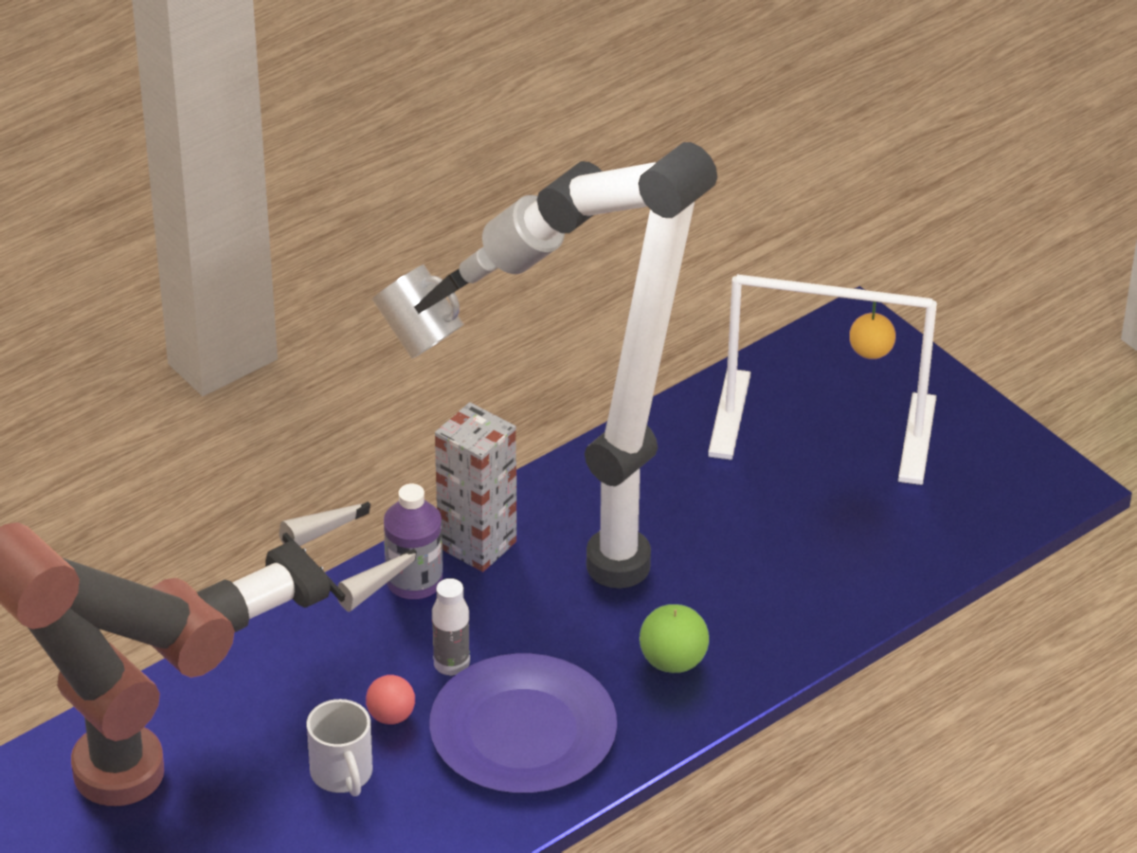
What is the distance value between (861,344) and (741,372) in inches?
9.67

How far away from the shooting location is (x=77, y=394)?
5.36 m

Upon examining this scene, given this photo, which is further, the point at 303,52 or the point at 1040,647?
the point at 303,52

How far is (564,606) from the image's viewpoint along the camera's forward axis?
4055 millimetres

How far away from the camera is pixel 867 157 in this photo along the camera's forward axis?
5.82m

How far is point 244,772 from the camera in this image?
3854mm

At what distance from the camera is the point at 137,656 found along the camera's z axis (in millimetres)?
4937

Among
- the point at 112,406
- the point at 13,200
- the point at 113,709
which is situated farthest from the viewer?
the point at 13,200

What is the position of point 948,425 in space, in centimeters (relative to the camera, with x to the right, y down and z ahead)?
(48.8, -0.2, 429.8)

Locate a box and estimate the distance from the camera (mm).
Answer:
(477,485), 4002 mm

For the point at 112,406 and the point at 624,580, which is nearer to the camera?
the point at 624,580

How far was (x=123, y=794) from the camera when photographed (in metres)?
3.80

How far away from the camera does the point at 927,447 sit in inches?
167.32

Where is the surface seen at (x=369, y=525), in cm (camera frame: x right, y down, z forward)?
(-30.5, 15.2, 514.3)

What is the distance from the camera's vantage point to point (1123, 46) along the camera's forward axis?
6.07 meters

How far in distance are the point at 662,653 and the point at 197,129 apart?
145.7 cm

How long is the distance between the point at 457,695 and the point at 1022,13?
2640 mm

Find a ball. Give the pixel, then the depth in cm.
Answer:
[872,335], 414.3 cm

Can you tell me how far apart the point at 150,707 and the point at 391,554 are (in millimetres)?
406
